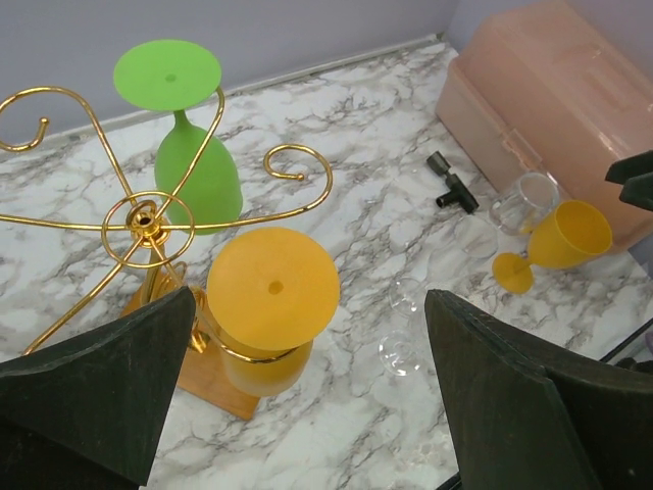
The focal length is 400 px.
[request] Need depth of pixel (556, 182) from the camera. (Unit: metres) Format: JSON
[reply] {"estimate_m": 0.624}
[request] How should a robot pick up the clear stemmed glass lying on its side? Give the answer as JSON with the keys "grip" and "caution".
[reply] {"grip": "close the fingers gently around the stem or bowl", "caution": "use light force and lift slowly, as it may be fragile"}
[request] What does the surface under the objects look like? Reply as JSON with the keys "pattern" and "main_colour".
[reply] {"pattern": "marble with grey veins", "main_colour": "white"}
[request] Are the camera and pixel (160, 328) more than 0.2 m apart? Format: JSON
[reply] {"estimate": false}
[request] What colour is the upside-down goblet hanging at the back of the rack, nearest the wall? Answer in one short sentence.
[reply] The goblet is green.
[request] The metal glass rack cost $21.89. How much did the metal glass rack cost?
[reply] $21.89
[request] Where along the depth axis is the spot @ (143, 218), counting from the camera? (Unit: metres) Format: JSON
[reply] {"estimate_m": 0.252}
[request] Depth of the pink lidded box @ (551, 102) from the viewer? (Unit: metres) Format: JSON
[reply] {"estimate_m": 0.590}
